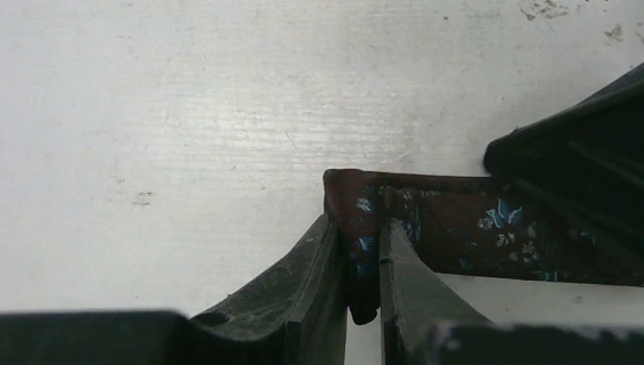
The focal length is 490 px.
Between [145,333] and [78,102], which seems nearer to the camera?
[145,333]

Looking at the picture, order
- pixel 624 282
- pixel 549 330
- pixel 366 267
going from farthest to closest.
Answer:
1. pixel 624 282
2. pixel 366 267
3. pixel 549 330

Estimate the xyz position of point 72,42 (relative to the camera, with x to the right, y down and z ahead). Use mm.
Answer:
(-111, -63, 233)

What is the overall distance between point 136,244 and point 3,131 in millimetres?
78

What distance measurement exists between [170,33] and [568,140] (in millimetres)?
175

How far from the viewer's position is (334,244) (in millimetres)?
119

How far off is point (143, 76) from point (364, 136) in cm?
10.2

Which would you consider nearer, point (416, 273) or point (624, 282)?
point (416, 273)

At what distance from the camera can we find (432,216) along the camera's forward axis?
0.673 feet

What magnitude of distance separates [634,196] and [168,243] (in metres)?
0.183

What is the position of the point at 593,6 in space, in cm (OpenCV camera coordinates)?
(12.5, -8.1, 21.2)

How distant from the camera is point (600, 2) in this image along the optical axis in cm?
21.1

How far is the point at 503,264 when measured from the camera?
0.661 ft

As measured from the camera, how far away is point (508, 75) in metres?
0.214

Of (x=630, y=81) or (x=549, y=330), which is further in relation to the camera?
(x=630, y=81)

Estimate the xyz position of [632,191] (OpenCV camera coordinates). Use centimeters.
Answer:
(9.7, 0.3, 14.4)

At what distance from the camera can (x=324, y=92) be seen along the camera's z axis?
22.1 centimetres

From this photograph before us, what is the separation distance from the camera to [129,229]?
0.225m

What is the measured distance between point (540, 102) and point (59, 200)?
217 millimetres

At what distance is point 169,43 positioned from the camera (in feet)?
0.750

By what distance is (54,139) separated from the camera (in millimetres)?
231

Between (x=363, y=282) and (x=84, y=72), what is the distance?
0.173 m

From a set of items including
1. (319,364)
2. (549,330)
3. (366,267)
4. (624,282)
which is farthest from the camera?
(624,282)
